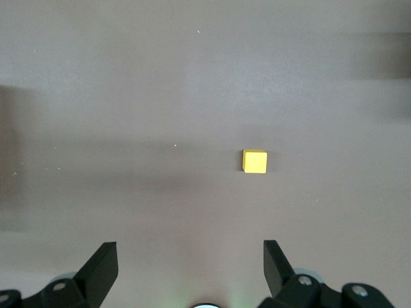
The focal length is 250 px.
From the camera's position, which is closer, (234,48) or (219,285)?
(234,48)

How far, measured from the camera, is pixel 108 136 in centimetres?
62.8

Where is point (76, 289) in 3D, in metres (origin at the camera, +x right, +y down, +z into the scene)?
(-0.054, 0.056, 0.102)

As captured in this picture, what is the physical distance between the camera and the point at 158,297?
0.712 metres

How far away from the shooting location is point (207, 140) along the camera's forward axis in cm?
62.0

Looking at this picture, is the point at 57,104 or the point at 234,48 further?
the point at 57,104

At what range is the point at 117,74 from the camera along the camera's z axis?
59.7 cm

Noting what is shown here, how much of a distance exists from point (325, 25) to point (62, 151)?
2.319ft

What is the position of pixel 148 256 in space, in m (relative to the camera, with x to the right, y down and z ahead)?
(-0.162, 0.282, 0.688)

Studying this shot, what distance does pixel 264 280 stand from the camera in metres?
0.687

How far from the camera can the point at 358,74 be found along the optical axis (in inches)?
22.61

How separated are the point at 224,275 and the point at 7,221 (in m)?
0.624

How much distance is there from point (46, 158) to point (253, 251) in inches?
23.72

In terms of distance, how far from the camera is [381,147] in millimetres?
604

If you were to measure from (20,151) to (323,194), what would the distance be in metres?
0.793

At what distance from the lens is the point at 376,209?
24.98 inches

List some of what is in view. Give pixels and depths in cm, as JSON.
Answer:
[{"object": "yellow block", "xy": [255, 161], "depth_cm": 57.5}]

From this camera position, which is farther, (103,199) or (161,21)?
(103,199)
